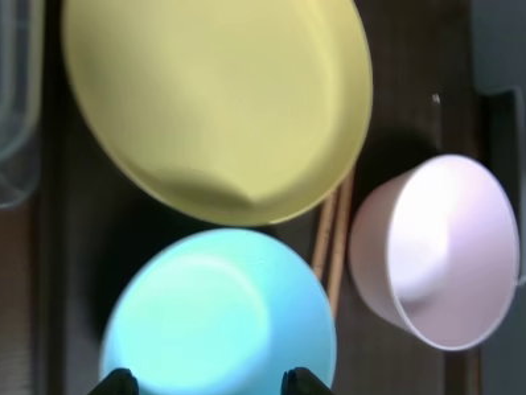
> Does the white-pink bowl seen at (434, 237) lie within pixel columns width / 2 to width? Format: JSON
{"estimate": "yes"}
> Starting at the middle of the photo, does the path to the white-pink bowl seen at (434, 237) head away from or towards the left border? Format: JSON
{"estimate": "away from"}
